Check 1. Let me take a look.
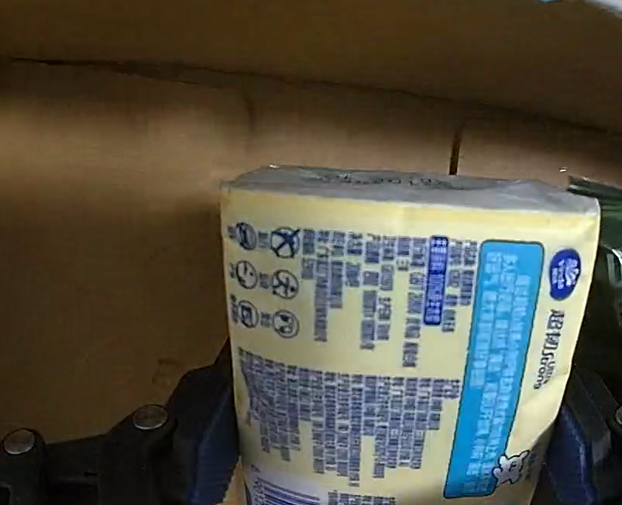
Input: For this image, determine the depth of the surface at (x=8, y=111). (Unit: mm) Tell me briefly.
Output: Approximately 145 mm.
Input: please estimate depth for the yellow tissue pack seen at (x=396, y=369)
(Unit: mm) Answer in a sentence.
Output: It's roughly 75 mm from the lens.
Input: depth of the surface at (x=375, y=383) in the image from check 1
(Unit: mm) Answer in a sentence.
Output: The surface at (x=375, y=383) in the image from check 1 sits about 76 mm away.
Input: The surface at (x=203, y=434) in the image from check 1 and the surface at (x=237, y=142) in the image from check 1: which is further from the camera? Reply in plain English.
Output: The surface at (x=237, y=142) in the image from check 1, by depth.
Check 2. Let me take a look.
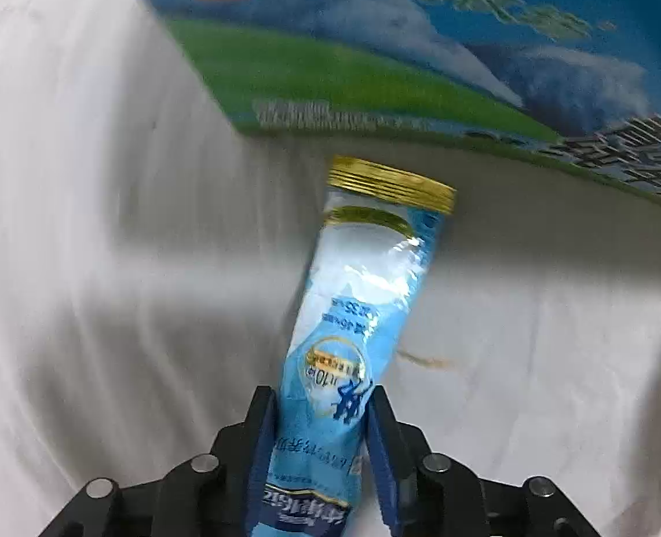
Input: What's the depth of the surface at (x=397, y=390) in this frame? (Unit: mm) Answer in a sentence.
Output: I'd say 109 mm.
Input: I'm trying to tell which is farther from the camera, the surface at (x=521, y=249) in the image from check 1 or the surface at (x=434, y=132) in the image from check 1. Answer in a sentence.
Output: I think the surface at (x=434, y=132) in the image from check 1.
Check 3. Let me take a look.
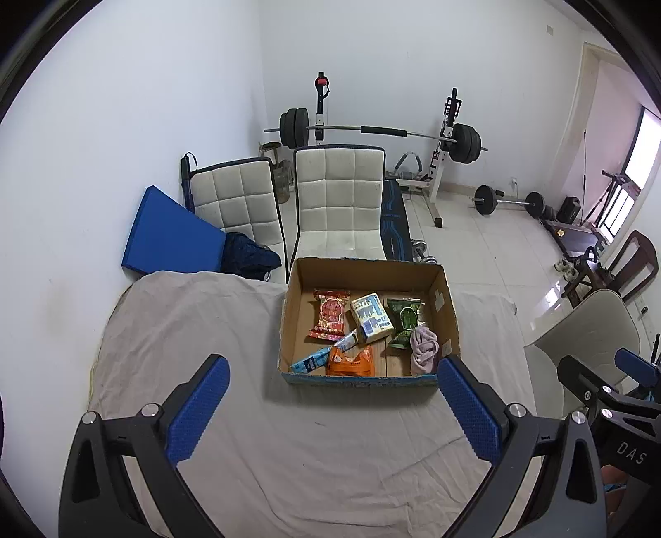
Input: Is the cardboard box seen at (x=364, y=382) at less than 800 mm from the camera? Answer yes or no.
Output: Yes
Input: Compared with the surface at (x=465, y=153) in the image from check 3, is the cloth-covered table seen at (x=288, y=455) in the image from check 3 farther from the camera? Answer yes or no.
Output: No
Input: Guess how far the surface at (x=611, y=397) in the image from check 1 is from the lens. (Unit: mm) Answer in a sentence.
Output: I'd estimate 79 mm.
